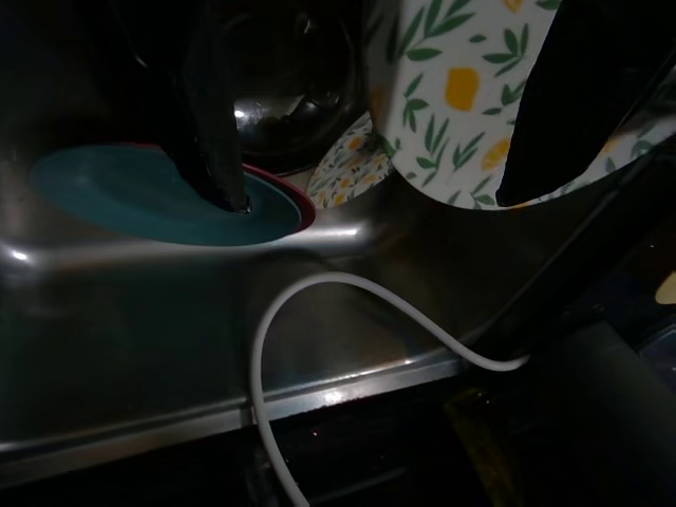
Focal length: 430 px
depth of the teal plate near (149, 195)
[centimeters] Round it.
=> 30 cm
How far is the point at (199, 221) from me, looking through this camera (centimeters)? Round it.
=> 33 cm
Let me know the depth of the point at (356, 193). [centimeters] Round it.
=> 36 cm
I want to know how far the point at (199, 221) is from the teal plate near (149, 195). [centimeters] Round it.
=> 4 cm
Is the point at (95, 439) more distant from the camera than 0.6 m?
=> no
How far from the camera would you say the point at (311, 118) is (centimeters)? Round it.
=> 33 cm
